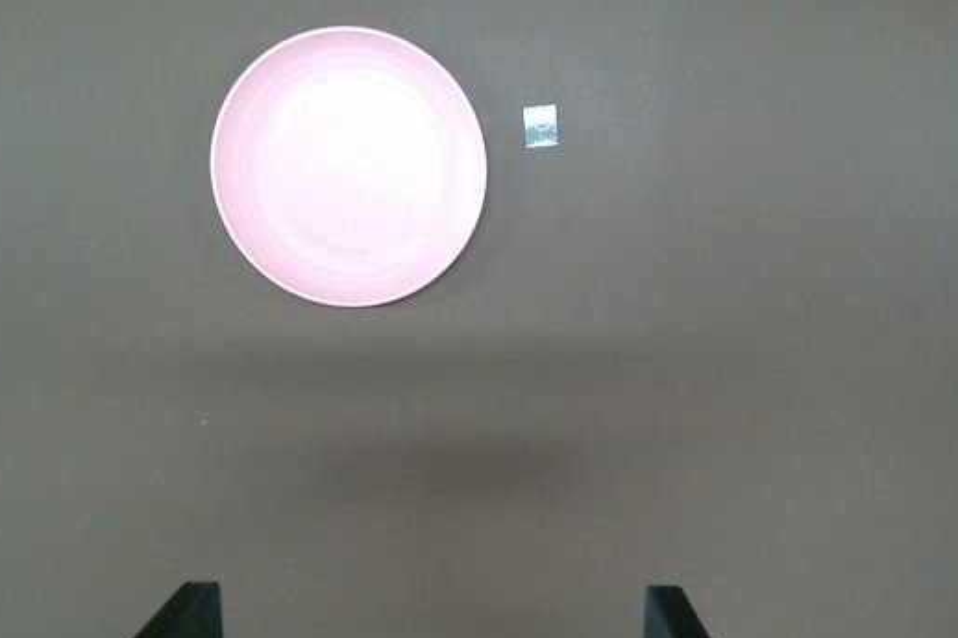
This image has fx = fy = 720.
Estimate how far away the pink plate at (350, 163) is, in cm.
51.5
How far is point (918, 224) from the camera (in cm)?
56.0
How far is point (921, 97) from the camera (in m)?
0.544
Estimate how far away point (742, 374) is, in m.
0.576
